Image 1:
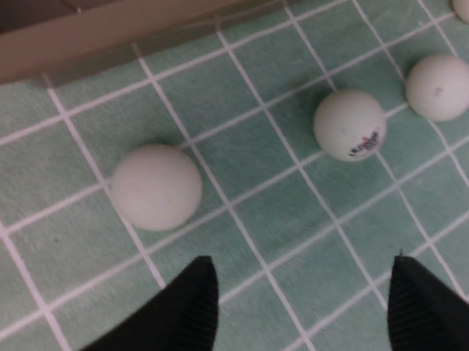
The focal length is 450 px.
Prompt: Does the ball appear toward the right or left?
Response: Left.

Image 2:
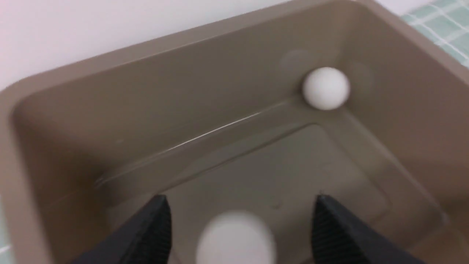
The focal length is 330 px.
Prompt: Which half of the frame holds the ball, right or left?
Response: Right.

